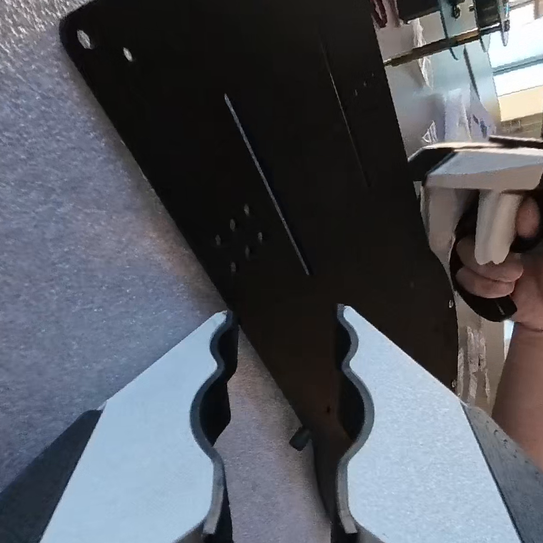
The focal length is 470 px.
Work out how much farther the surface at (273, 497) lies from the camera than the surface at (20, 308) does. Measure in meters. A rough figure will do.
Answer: 0.07 m
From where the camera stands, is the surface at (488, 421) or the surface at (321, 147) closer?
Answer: the surface at (488, 421)
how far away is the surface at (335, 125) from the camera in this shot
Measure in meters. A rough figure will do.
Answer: 0.17 m
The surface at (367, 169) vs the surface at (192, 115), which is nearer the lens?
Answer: the surface at (192, 115)
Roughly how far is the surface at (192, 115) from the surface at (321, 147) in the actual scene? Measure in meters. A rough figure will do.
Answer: 0.05 m
